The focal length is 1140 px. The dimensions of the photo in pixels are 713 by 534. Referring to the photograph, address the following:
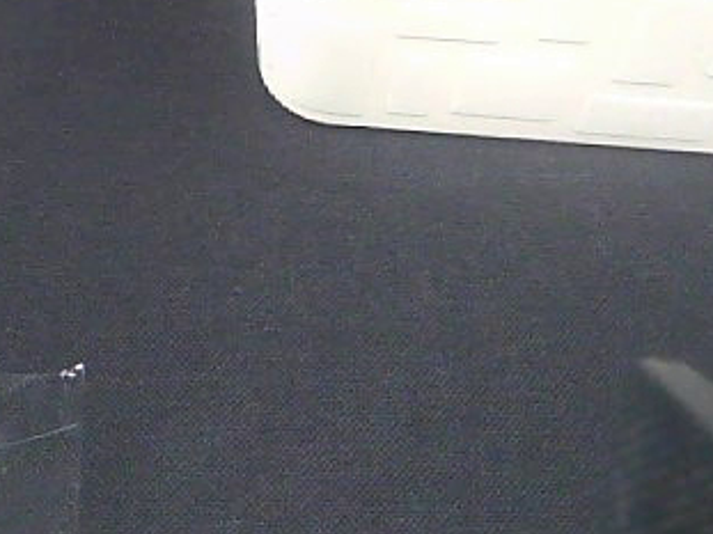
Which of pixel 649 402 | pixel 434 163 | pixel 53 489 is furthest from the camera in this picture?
pixel 434 163

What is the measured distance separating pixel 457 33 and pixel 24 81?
173 mm

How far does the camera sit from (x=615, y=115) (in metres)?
0.44

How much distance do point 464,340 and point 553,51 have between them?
106 mm

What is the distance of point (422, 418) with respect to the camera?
0.38m

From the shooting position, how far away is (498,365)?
398 mm

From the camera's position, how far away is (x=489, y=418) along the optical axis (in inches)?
15.21

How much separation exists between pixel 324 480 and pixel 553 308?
10.5 centimetres

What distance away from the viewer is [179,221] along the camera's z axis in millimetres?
415

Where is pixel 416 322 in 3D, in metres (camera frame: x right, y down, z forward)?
(0.020, 0.019, 0.403)

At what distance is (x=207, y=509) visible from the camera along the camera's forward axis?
0.36 metres

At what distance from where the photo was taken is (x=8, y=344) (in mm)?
379

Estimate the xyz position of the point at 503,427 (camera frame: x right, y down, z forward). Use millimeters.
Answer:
(47, 51, 385)

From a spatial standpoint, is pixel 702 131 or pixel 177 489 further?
pixel 702 131

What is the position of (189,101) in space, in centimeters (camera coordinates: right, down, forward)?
(-6.6, -6.5, 44.6)

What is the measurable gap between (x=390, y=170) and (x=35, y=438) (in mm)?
165

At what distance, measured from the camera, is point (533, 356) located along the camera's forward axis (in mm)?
402

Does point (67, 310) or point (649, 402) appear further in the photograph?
point (67, 310)

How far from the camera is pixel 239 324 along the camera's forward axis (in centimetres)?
39.4

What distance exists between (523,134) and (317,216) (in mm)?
90

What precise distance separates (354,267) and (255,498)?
9.3cm

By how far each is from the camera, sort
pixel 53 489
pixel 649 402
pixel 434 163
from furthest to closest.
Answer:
pixel 434 163 > pixel 53 489 > pixel 649 402
